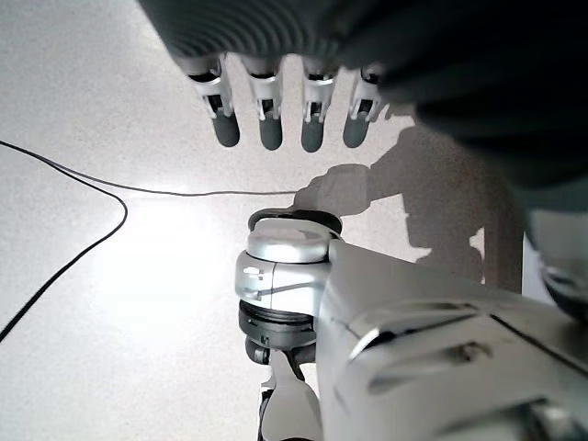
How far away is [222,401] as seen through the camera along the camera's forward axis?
0.606 m

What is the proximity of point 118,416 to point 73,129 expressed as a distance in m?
0.593

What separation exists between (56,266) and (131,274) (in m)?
0.143

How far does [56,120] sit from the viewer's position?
0.574 meters

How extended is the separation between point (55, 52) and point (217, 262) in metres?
0.531

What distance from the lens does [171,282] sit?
60.0 cm

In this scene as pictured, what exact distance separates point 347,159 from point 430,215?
0.772 feet

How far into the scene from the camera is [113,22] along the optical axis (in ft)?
1.920

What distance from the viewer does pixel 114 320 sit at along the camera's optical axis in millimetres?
586

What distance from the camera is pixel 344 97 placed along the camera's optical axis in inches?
25.46

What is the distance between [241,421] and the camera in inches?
24.01

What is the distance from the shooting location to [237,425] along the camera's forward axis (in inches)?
23.97

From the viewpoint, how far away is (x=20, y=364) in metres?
0.564

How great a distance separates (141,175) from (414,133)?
2.024 feet

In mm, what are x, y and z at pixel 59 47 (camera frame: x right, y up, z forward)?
(-466, 396, 574)

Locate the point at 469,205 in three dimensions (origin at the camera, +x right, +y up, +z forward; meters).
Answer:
(0.425, 0.090, 0.674)

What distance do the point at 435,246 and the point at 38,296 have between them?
860 millimetres

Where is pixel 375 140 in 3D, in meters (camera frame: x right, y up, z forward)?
(0.198, 0.239, 0.654)
